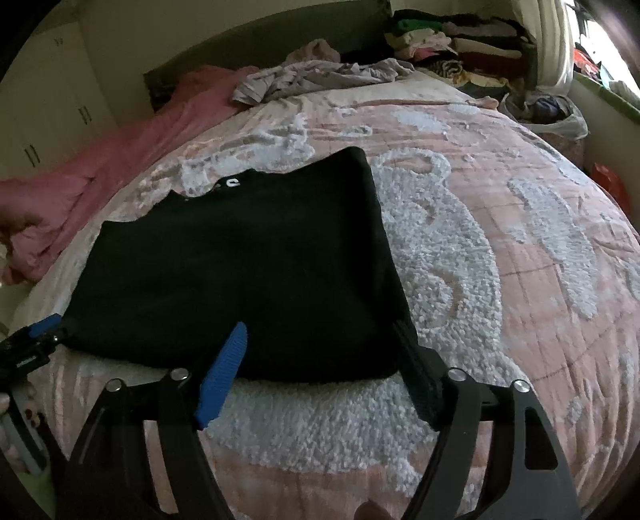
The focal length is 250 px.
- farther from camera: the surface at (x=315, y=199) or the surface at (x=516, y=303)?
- the surface at (x=315, y=199)
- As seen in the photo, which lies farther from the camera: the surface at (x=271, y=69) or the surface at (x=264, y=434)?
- the surface at (x=271, y=69)
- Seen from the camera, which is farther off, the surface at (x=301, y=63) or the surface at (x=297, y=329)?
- the surface at (x=301, y=63)
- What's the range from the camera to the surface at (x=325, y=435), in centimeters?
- 11.1 cm
